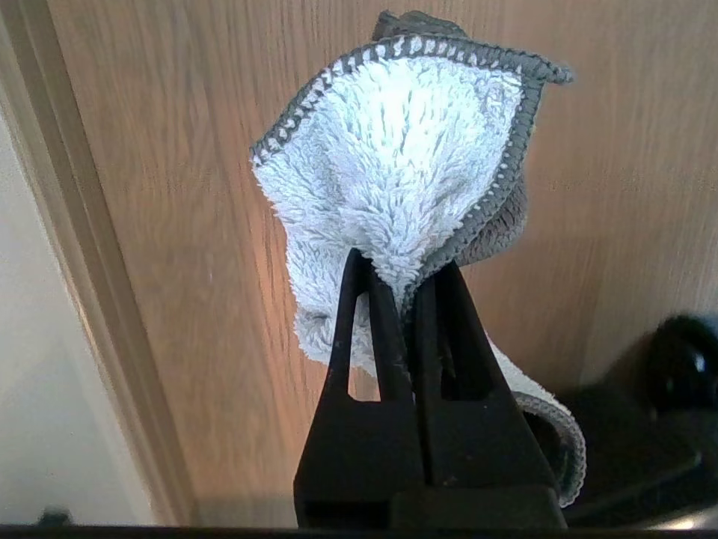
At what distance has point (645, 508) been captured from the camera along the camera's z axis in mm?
337

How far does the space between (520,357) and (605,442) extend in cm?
16.6

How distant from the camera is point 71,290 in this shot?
0.428m

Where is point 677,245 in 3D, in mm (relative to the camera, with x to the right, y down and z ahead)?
(322, -25, 499)

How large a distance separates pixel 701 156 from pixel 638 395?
0.880 feet

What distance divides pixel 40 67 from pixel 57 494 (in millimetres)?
355

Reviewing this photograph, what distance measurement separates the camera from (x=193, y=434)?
61.1cm

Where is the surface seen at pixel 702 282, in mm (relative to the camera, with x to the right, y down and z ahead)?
(362, 14, 518)

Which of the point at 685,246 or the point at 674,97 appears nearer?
the point at 674,97

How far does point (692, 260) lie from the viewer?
0.507m

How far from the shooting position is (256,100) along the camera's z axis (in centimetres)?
42.9

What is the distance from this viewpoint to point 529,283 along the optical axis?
520 mm

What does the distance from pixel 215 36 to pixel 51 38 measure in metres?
0.129

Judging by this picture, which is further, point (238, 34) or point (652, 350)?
point (652, 350)

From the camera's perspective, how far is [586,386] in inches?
22.97

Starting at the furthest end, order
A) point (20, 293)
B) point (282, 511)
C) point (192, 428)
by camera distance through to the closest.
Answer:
point (282, 511)
point (192, 428)
point (20, 293)

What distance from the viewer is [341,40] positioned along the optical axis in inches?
16.09
